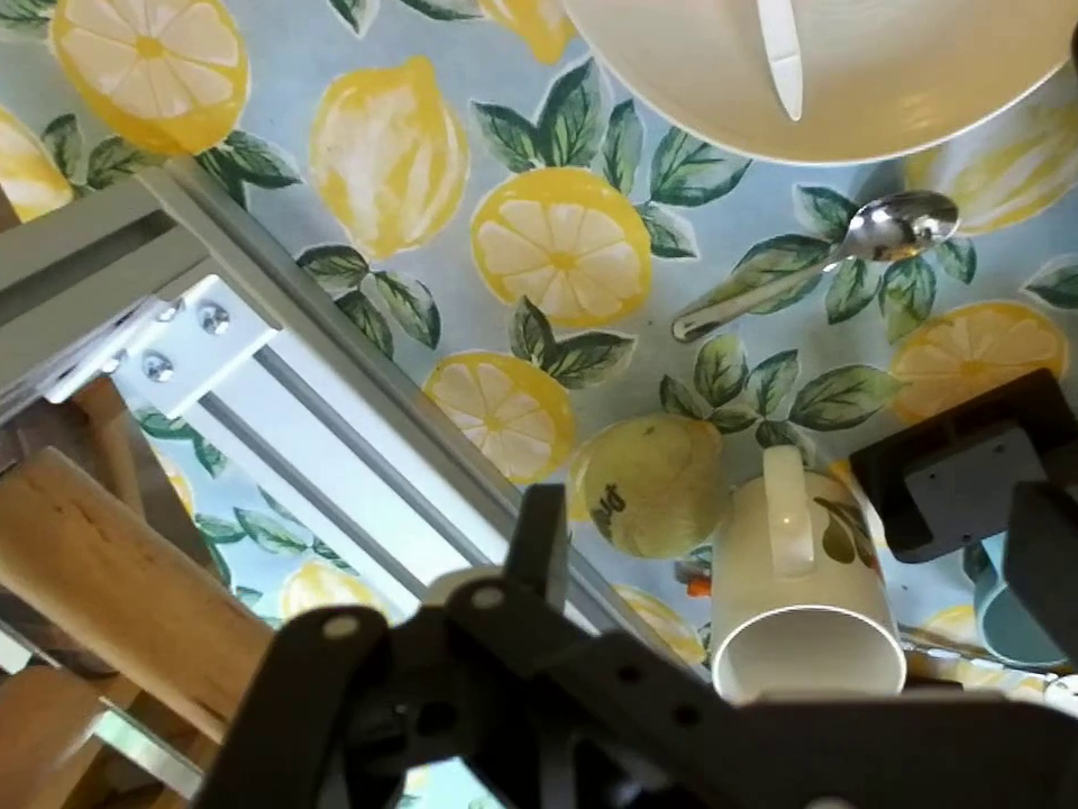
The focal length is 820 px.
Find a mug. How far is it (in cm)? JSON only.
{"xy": [804, 627], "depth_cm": 38.9}
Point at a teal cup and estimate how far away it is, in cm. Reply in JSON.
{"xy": [1014, 636], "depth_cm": 42.9}
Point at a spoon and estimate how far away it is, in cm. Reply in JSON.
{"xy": [904, 223], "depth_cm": 32.4}
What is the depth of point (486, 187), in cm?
35.3
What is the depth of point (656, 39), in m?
0.301
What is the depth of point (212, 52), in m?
0.334
